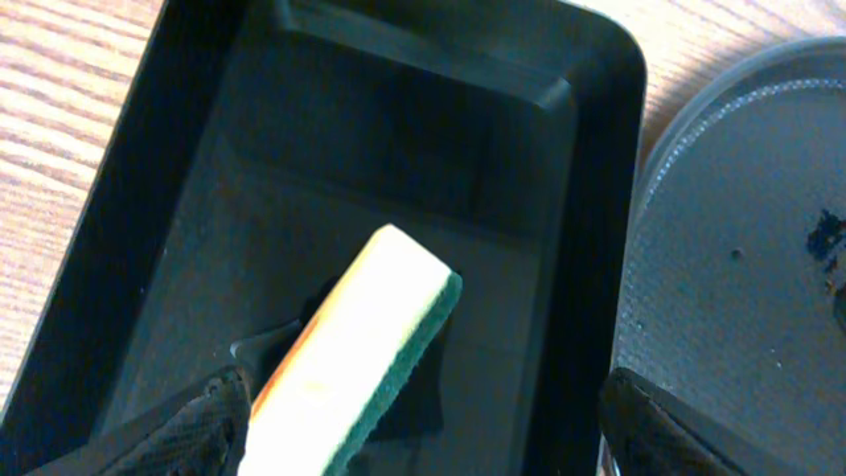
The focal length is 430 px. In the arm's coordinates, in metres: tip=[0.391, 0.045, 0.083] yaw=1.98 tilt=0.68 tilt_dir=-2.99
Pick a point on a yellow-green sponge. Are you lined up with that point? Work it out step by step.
Yellow-green sponge: pixel (357, 357)
Where the gripper would land, going straight down: (397, 371)
Gap right in the picture ≈ -0.012 m
Gap up in the picture ≈ 0.004 m
Picture right, in the arm's axes = (cos(yaw), sin(yaw)) = (cos(1.98), sin(1.98)) = (-0.398, 0.917)
Picture up, in the arm's axes = (-sin(yaw), cos(yaw)) = (-0.917, -0.398)
Move = gap right × picture right + gap up × picture up = -0.012 × (-0.398, 0.917) + 0.004 × (-0.917, -0.398) = (0.001, -0.013) m
Goal = tip + move = (0.391, 0.045) + (0.001, -0.013) = (0.392, 0.032) m
Distance to move = √(0.001² + (-0.013)²) = 0.013 m
Lined up (within 0.02 m)? 0.013 < 0.02, so yes
